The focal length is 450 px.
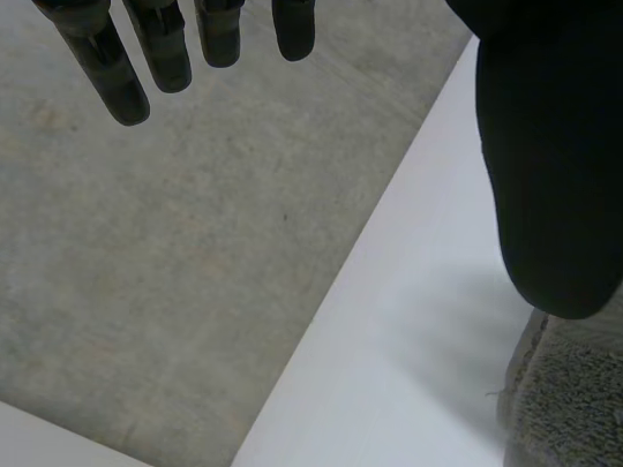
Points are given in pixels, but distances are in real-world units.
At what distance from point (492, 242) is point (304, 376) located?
29.0 cm

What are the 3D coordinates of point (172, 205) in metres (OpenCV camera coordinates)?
(-0.174, -0.035, 0.567)

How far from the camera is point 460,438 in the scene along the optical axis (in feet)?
0.851

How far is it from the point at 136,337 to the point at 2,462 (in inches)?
7.04

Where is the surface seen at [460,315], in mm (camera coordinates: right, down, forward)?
(105, 58, 319)

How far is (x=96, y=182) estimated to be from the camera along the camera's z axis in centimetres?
54.6

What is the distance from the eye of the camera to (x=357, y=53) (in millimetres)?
603

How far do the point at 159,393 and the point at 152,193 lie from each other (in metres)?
0.257

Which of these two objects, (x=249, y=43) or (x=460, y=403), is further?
(x=249, y=43)

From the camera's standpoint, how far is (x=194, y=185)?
57.0cm

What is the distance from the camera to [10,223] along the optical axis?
53.0cm

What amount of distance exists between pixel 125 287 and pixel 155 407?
160 millimetres

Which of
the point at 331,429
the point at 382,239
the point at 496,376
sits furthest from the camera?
the point at 382,239

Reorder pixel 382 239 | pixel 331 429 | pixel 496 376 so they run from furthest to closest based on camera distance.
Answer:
pixel 382 239 → pixel 331 429 → pixel 496 376

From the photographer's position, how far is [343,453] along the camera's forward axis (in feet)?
1.195

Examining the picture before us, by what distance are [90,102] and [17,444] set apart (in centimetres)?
39.0

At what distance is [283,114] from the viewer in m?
0.588

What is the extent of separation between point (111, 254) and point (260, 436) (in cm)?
29.0

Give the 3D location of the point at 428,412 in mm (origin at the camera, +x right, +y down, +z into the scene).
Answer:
(77, 117, 296)

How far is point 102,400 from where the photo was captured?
56.6cm

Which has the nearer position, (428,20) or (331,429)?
(331,429)

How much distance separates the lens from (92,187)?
54.6cm
